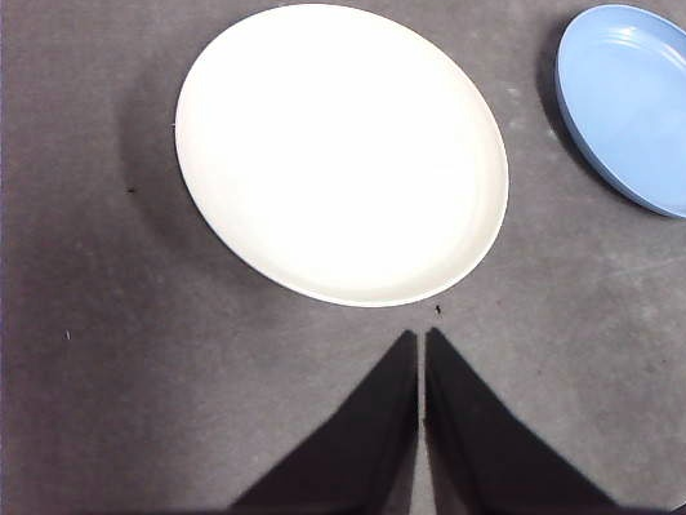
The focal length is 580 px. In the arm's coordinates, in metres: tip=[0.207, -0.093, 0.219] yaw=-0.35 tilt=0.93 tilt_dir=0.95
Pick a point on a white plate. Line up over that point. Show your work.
White plate: pixel (339, 152)
Spot straight below the gripper: (283, 464)
Gap right in the picture ≈ 0.012 m
Gap up in the picture ≈ 0.182 m
Picture right, in the arm's axes = (cos(yaw), sin(yaw)) = (cos(-0.35), sin(-0.35)) = (0.939, -0.343)
Picture up, in the arm's axes = (-sin(yaw), cos(yaw)) = (0.343, 0.939)
Move = gap right × picture right + gap up × picture up = 0.012 × (0.939, -0.343) + 0.182 × (0.343, 0.939) = (0.074, 0.167) m
New position = tip + move = (0.207, -0.093) + (0.074, 0.167) = (0.281, 0.074) m
Length of the move = √(0.074² + 0.167²) = 0.183 m
Already lined up (within 0.02 m)? 0.183 ≥ 0.02, so no
